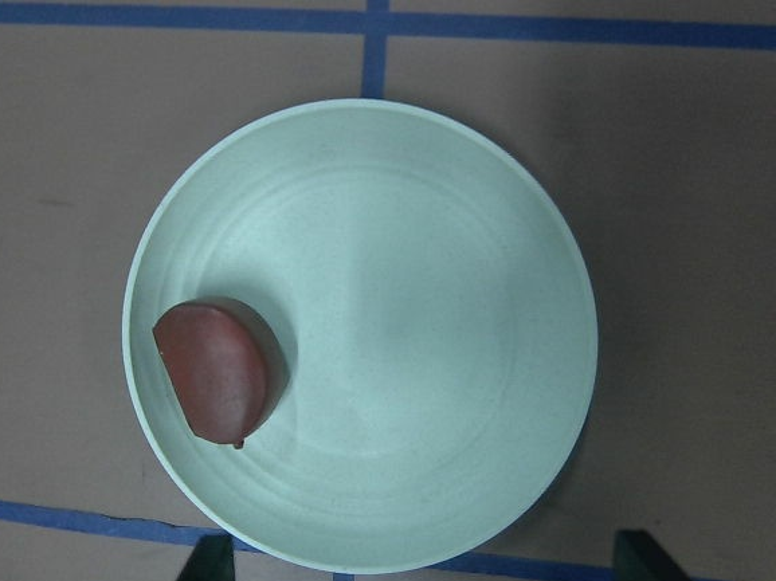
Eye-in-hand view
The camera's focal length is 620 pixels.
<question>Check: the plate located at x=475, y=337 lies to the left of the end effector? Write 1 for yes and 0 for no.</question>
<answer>0</answer>
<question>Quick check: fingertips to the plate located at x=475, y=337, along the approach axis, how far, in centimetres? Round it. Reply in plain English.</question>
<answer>Measured along the approach axis, the fingertips are short of the plate located at x=475, y=337 by 12 cm.</answer>
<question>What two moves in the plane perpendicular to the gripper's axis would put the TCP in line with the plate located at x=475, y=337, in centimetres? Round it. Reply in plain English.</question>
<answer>In the end effector's frame, pointing the fingers straight at the plate located at x=475, y=337 calls for a shift of 3 cm right and 4 cm up.</answer>
